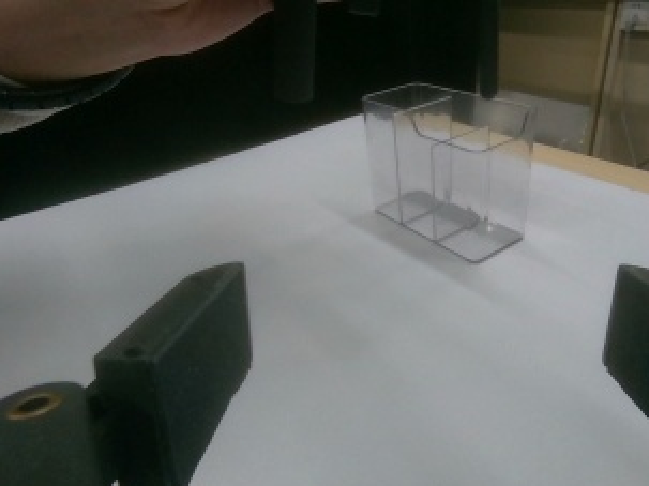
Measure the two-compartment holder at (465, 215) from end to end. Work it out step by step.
True size ≈ 12.1 cm
Opposite edges: (438, 242), (451, 90)
Size in the image = √((451 − 438)² + (242 − 90)²) = 153 px
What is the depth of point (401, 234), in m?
0.388
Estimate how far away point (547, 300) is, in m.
0.302
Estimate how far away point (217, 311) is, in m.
0.082
